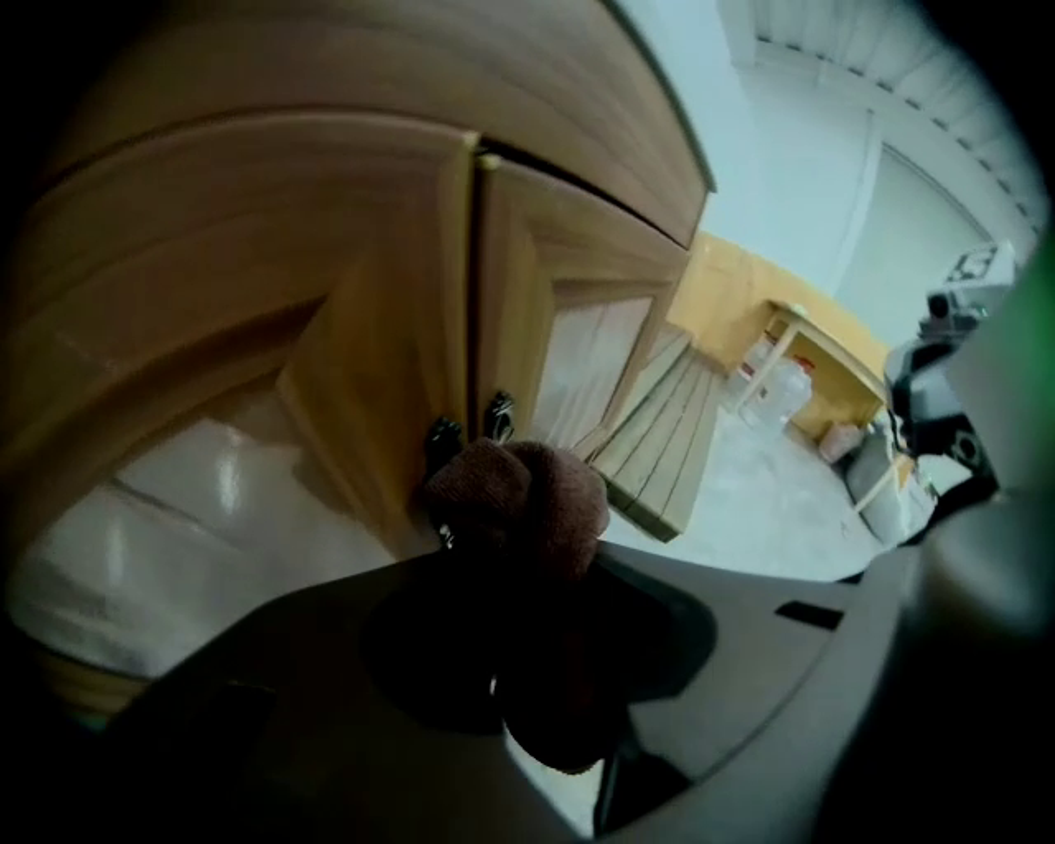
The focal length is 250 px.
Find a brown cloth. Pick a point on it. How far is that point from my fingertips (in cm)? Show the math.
Where the fingertips would meet: pixel (549, 534), depth ~ 11.0 cm
Brown cloth: pixel (525, 501), depth ~ 8.5 cm
Ahead = object depth - fingertip depth = 8.5 - 11.0 = -2.5 cm
Right of the fingertips ~ -1.0 cm
Down from the fingertips ~ -2.5 cm
Total distance = sqrt(ahead**2 + right**2 + down**2) = sqrt((-2.5)**2 + (-1.0)**2 + (-2.5)**2) = 3.7 cm
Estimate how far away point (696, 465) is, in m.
0.848
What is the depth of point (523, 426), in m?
0.144
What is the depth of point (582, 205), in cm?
7.5
